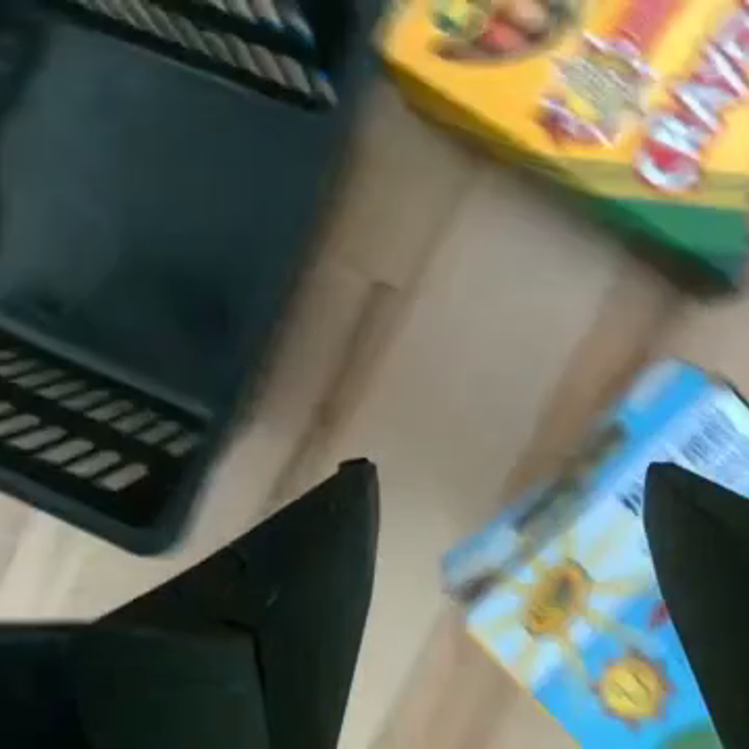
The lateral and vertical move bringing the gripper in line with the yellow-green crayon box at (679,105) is 3.6cm to the right and 6.2cm up.
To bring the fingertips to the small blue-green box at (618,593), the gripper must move 2.2cm to the right, 3.0cm down and 1.4cm forward.
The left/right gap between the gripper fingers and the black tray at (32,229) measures 12.3cm to the left.
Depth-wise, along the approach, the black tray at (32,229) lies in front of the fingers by 8.4cm.
